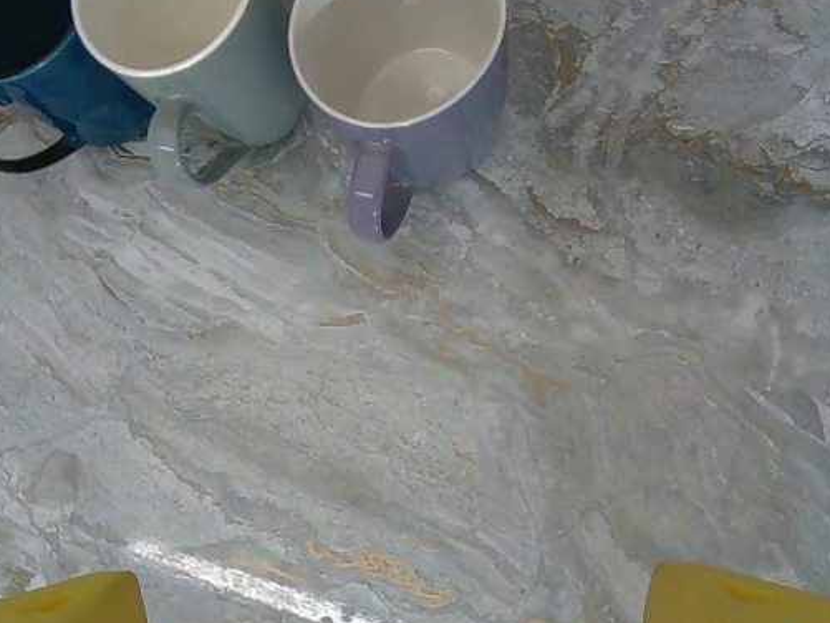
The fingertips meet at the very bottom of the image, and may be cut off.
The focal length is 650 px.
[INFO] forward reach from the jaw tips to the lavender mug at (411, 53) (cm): 30.4
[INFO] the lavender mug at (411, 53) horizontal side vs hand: right
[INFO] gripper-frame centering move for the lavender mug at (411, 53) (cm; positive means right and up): (1.2, 7.0)
